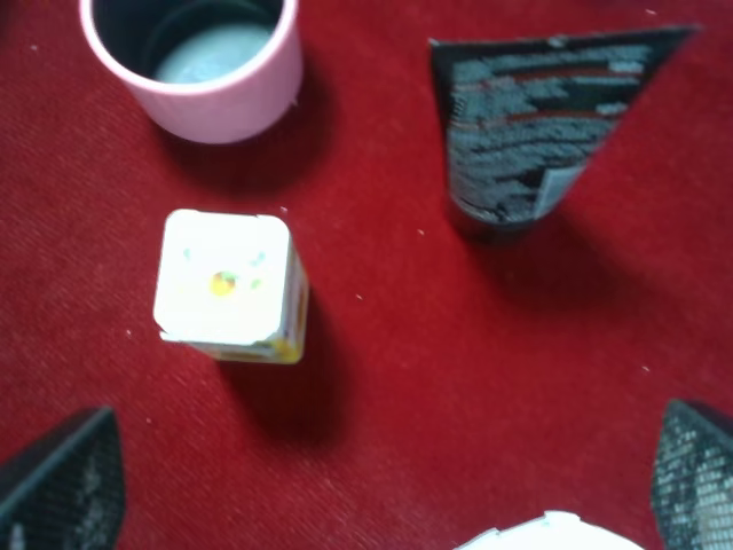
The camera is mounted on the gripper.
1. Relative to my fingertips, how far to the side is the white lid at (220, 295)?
left 4.7 cm
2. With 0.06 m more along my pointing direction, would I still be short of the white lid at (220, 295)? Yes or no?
yes
